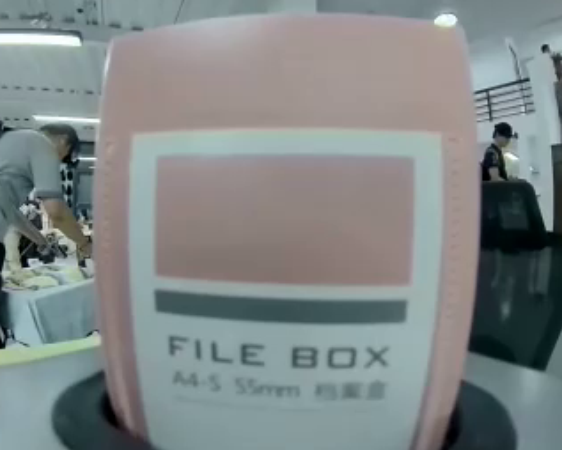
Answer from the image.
lens-to-spot at pixel x=123, y=183 distance (cm): 6
camera-nearest of the spot at pixel x=376, y=245 and the black chair @ x=529, y=264: spot at pixel x=376, y=245
sensor-to-spot at pixel x=222, y=149 distance (cm): 6
estimated 3D distance, the black chair @ x=529, y=264 to the spot at pixel x=123, y=183 (cm): 75
the spot at pixel x=126, y=131 distance from lens (cm): 6
